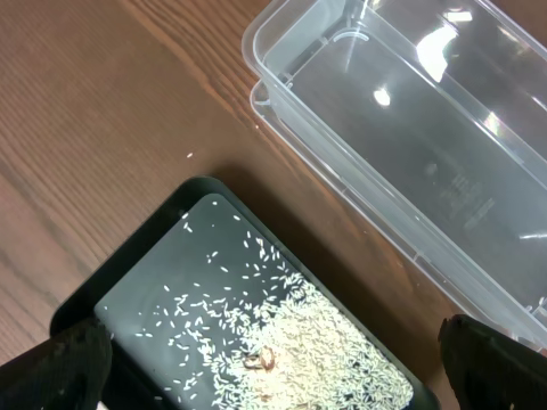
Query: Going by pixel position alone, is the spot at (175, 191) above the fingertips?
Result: Yes
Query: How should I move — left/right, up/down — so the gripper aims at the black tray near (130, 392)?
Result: Left: 12.0 cm, down: 21.0 cm
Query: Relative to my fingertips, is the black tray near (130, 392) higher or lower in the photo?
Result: Lower
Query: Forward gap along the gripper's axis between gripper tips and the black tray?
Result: 14.1 cm
